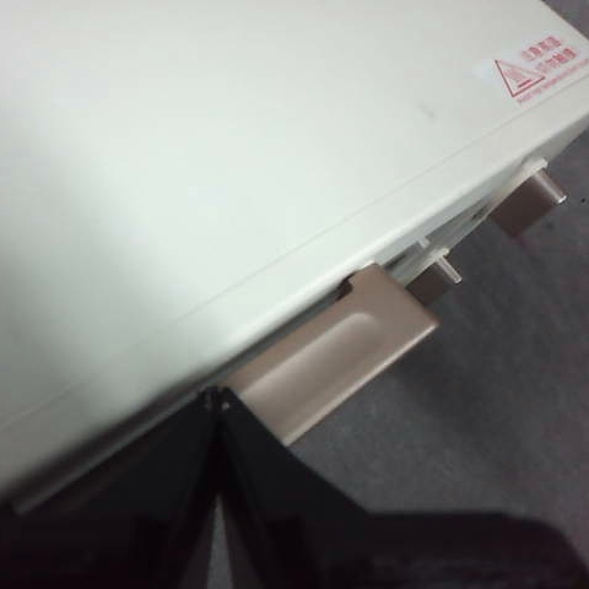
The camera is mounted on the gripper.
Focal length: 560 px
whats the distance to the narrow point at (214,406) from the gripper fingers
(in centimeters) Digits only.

0.7

